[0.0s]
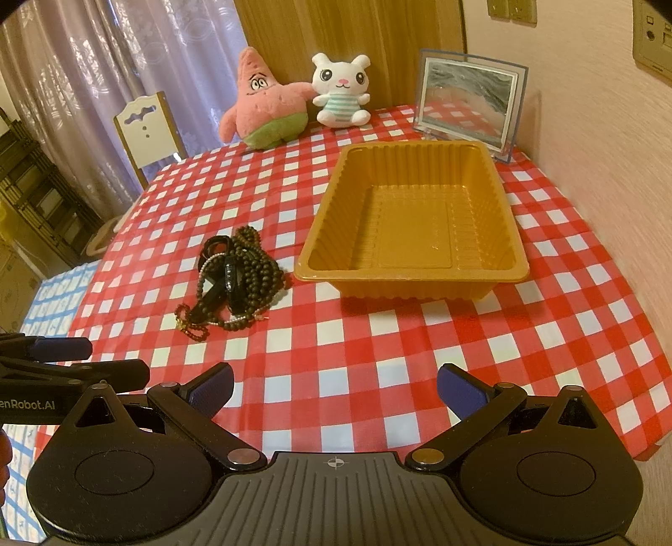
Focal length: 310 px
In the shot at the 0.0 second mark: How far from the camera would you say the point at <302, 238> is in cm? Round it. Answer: 42 centimetres
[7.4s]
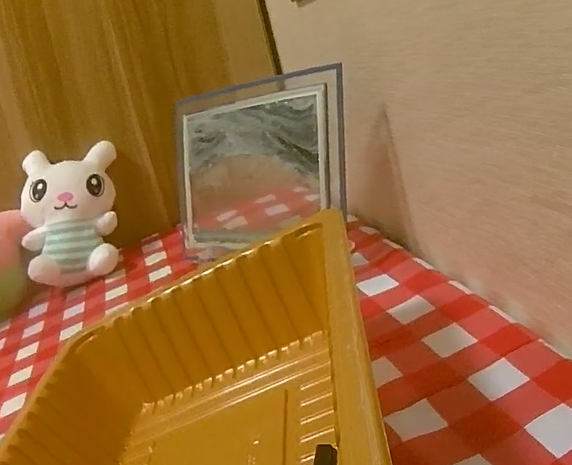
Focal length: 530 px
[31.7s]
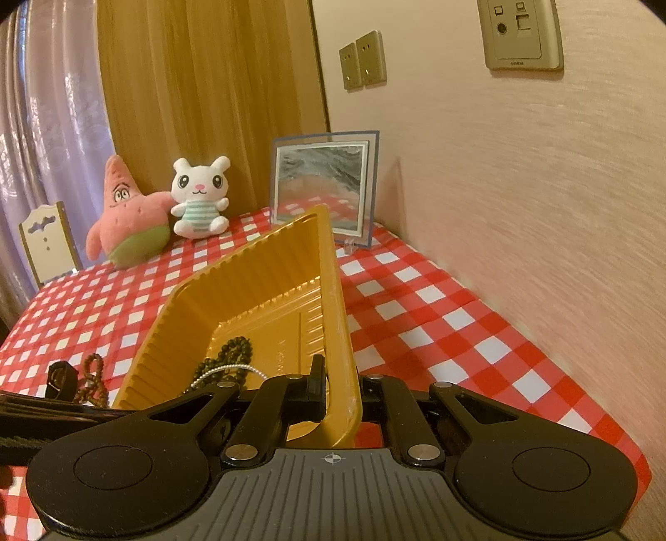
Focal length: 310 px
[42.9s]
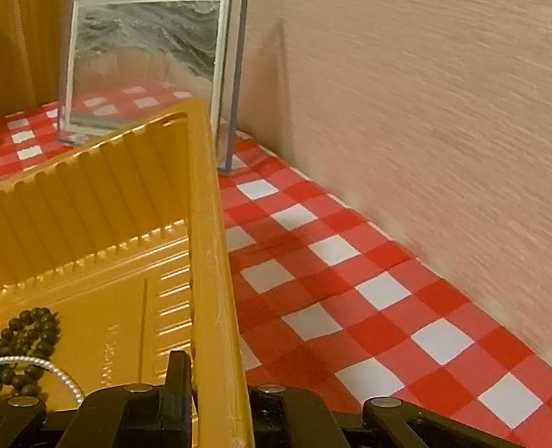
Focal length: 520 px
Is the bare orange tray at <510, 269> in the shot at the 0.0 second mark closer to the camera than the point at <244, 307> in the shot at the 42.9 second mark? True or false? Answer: true
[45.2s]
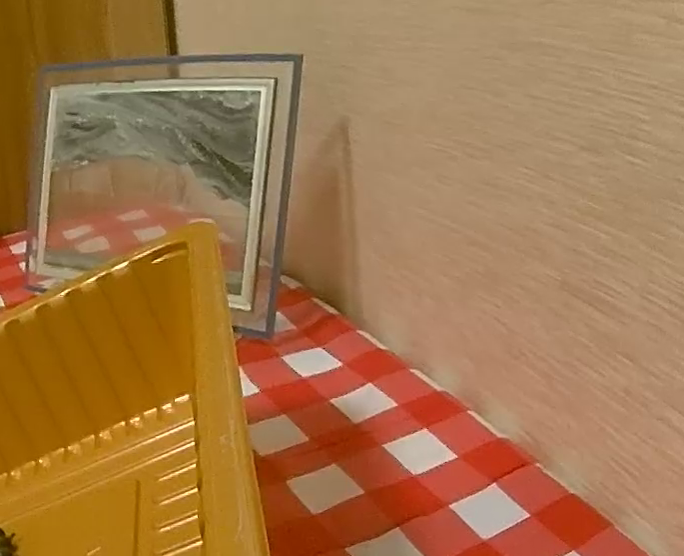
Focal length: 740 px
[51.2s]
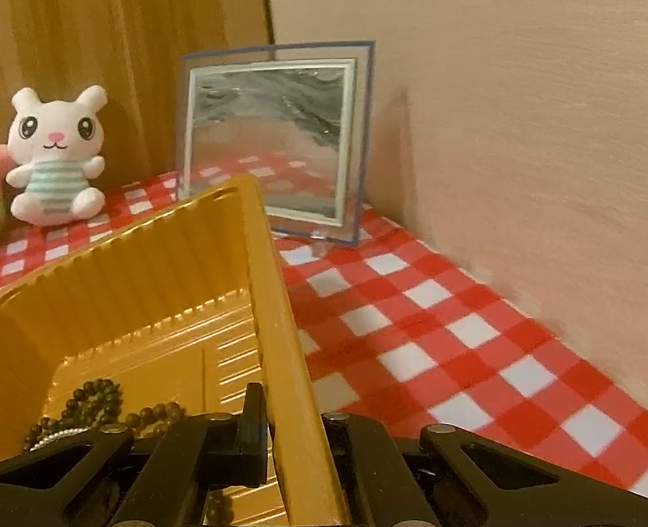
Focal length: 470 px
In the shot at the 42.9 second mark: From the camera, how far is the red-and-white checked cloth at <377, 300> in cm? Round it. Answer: 32 centimetres
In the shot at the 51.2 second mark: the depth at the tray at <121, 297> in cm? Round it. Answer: 28 centimetres
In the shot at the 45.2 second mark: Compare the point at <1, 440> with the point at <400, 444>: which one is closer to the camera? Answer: the point at <1, 440>
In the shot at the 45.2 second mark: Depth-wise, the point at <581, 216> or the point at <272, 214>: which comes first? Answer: the point at <581, 216>
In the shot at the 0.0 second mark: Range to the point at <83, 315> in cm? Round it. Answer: 42 centimetres
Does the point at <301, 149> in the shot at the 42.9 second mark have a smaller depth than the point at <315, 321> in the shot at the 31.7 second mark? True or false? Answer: false
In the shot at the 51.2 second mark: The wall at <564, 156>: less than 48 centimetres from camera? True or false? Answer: true
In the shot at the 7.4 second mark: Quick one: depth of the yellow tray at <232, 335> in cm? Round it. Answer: 32 centimetres
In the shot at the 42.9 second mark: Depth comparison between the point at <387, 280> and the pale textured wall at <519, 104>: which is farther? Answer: the point at <387, 280>
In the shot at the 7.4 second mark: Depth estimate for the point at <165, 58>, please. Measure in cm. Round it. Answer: 69 centimetres
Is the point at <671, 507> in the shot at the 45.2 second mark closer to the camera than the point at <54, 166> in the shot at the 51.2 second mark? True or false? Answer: true
